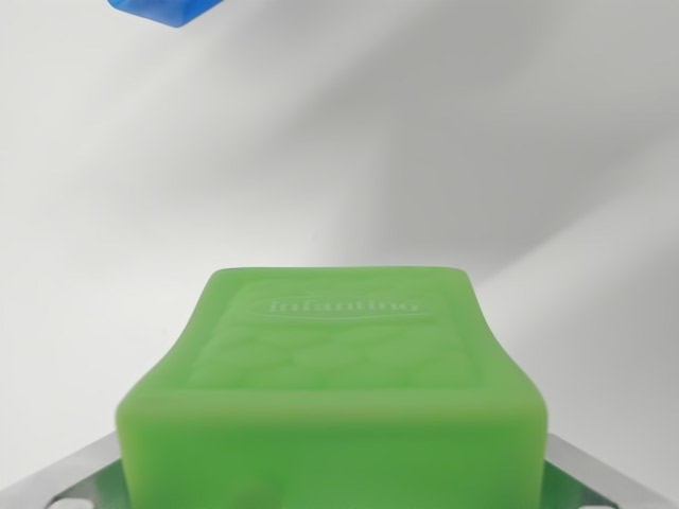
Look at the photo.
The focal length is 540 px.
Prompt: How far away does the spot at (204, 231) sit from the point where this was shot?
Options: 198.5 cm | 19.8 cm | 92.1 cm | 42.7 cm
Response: 19.8 cm

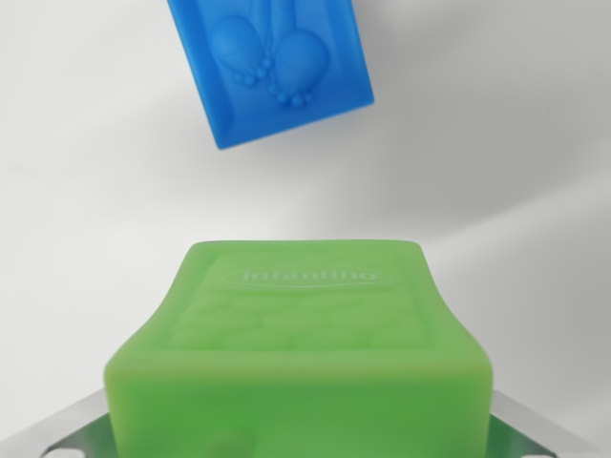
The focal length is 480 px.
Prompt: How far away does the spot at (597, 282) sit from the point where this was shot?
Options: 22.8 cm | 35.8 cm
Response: 22.8 cm

